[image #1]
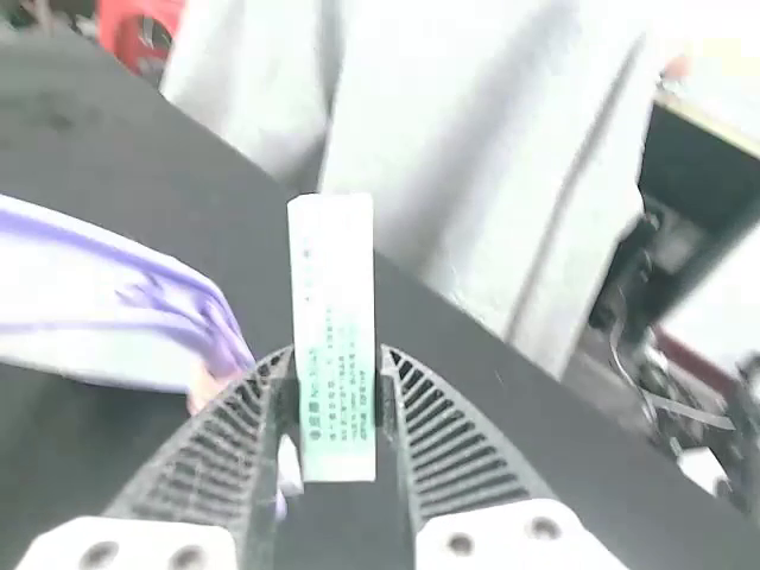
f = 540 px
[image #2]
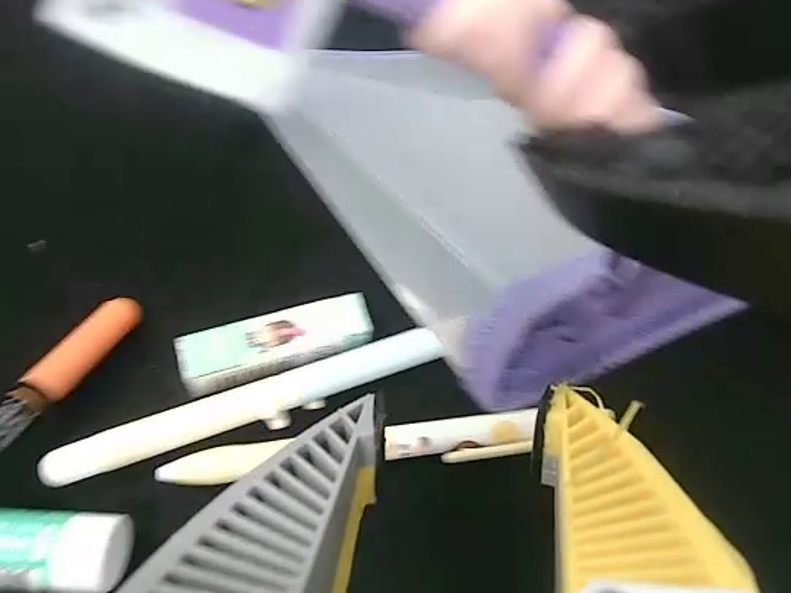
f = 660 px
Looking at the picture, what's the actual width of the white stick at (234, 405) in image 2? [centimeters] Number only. 1.2
